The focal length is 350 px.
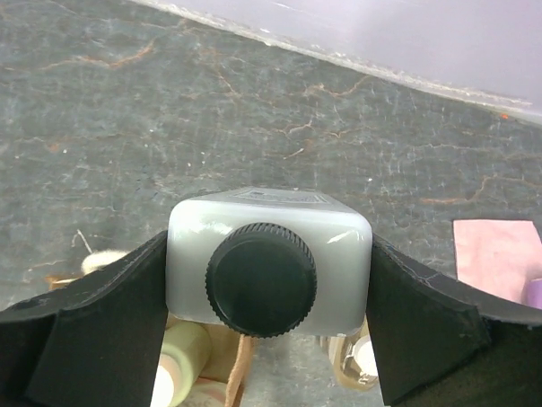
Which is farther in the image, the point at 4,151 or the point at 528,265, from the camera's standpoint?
the point at 4,151

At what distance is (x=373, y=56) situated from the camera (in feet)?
1.739

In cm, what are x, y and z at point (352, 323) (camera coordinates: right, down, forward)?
(2.9, 4.3, 12.4)

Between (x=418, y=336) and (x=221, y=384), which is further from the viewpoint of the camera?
(x=221, y=384)

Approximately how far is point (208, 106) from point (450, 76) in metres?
0.367

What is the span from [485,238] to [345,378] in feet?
1.013

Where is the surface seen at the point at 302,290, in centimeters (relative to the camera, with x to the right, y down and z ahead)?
(1.0, 2.7, 10.8)

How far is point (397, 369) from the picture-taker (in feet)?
0.335

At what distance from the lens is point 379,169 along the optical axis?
1.705 feet

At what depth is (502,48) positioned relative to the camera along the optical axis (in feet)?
1.457

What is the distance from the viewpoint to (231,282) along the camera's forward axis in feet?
0.357

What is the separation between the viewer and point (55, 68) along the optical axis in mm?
541

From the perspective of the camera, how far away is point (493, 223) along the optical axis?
19.85 inches

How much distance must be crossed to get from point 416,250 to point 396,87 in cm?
24.9

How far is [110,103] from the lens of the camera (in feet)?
1.749

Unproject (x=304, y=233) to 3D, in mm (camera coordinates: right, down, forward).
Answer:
(12, 10, 120)

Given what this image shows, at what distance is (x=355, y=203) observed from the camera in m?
0.512

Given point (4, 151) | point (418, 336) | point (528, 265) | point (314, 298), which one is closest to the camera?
point (418, 336)

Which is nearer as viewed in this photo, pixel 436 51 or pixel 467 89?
pixel 436 51

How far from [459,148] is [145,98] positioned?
484 mm

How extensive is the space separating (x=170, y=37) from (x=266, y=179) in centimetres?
27.5

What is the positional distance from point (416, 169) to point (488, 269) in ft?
0.566

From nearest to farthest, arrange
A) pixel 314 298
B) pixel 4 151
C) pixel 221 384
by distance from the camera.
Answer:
1. pixel 314 298
2. pixel 221 384
3. pixel 4 151
